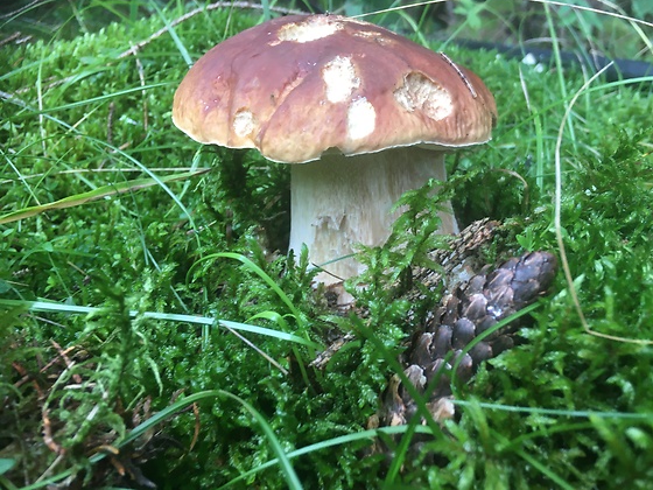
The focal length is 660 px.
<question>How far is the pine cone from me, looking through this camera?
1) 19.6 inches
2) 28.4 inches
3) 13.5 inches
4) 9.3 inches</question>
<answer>4</answer>
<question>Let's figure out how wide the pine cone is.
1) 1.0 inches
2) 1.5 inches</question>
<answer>1</answer>
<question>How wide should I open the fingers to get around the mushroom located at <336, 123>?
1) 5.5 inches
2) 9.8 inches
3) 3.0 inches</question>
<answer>1</answer>
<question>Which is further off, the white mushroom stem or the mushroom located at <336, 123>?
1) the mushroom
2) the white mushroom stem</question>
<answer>2</answer>
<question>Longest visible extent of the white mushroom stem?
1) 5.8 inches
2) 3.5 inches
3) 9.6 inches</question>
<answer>2</answer>
